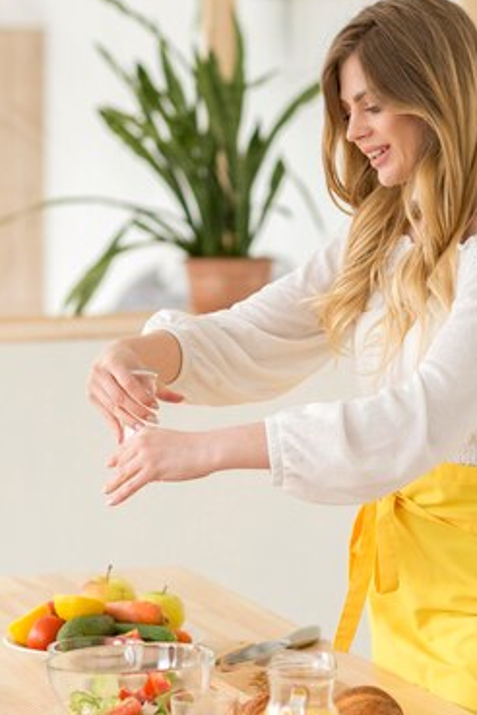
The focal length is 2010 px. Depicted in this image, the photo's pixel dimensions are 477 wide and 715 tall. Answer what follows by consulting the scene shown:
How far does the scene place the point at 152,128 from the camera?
4502 millimetres

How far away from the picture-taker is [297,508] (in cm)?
467

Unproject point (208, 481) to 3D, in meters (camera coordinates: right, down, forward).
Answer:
(-0.07, 0.28, 4.58)

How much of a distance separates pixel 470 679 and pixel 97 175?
2580 mm

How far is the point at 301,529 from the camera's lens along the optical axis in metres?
4.68

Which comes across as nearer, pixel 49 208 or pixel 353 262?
pixel 353 262

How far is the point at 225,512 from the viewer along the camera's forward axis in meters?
4.61

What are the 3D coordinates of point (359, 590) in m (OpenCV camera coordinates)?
(0.16, 0.30, 2.61)

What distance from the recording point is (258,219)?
188 inches

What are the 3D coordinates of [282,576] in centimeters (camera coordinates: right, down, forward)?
(10, 51, 469)

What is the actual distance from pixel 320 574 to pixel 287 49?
1.30 m

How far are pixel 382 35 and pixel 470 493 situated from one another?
59 centimetres

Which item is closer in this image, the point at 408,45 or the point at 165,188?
the point at 408,45

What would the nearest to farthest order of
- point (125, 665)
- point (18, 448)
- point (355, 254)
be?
point (125, 665)
point (355, 254)
point (18, 448)

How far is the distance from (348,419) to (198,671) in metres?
0.35

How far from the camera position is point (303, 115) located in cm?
498

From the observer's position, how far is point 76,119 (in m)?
4.80

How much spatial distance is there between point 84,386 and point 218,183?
57 cm

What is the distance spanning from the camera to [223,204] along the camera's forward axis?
463 cm

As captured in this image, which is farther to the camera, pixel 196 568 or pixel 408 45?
pixel 196 568

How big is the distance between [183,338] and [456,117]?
54cm

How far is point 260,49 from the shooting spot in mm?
4964

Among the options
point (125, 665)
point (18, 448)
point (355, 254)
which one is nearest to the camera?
point (125, 665)
